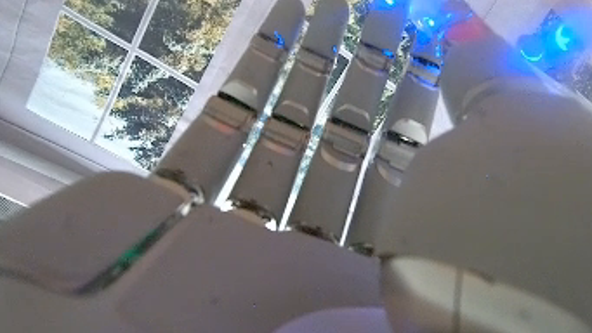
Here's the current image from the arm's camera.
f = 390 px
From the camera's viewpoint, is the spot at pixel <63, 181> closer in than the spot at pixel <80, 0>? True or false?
False
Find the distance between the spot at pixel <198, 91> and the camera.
Roughly 0.728m.
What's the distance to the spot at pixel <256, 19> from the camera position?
It's 0.662m away.
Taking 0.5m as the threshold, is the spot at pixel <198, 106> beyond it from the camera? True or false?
True
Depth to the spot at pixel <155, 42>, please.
Looks like 0.687m.
